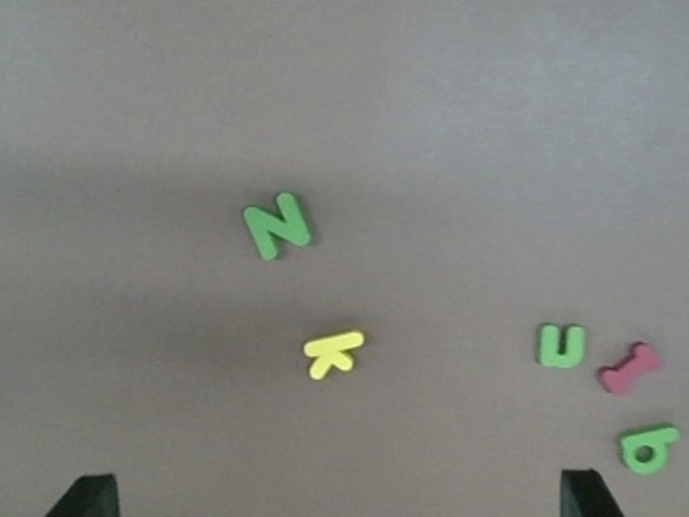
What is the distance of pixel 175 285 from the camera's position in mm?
437

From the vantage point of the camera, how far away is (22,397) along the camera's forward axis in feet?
1.496

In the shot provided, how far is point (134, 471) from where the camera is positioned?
1.500 feet

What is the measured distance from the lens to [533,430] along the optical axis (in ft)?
1.420

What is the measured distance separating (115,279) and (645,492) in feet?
1.084

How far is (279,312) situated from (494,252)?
127 mm

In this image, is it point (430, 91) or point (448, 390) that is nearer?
point (430, 91)

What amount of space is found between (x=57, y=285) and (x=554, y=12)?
320 mm

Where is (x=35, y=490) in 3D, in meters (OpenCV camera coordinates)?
(-0.183, 0.137, 0.465)

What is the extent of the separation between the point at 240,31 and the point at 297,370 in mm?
194

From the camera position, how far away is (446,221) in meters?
0.418

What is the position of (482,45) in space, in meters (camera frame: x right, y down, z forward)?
(0.076, -0.117, 0.400)

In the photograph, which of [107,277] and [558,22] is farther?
[107,277]

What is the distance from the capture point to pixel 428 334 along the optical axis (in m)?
0.429

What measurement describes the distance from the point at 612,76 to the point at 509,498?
9.78 inches

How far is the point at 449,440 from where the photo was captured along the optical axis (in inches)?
17.23

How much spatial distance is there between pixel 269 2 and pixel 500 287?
0.204m

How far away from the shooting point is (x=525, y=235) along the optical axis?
0.415m

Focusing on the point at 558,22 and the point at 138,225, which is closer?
the point at 558,22

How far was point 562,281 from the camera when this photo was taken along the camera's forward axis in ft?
1.370

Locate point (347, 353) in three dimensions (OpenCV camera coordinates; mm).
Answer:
(2, 54, 433)
